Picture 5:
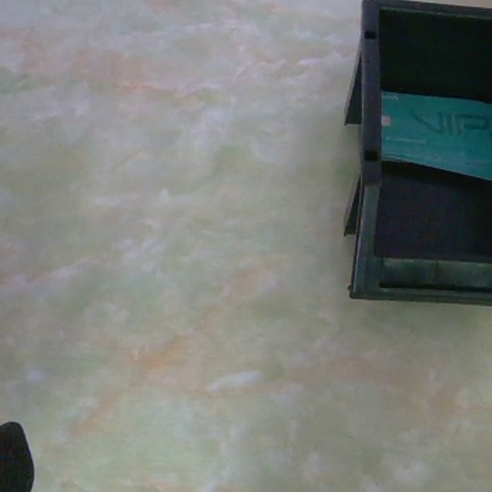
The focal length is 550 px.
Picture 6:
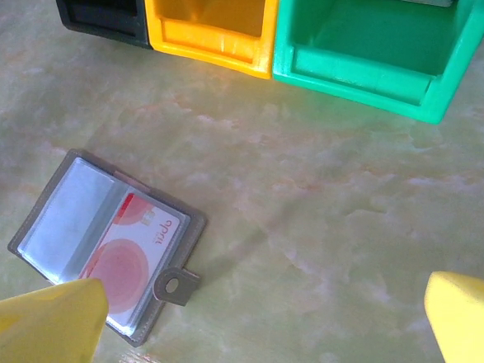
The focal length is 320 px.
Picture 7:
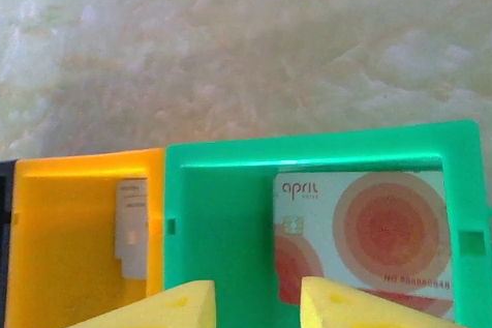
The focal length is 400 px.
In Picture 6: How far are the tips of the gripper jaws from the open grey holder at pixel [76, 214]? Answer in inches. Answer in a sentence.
It's 9.3 inches.
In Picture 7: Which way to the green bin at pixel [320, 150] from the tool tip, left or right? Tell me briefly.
Confirmed: right.
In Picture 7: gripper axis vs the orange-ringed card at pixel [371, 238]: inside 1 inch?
Nope
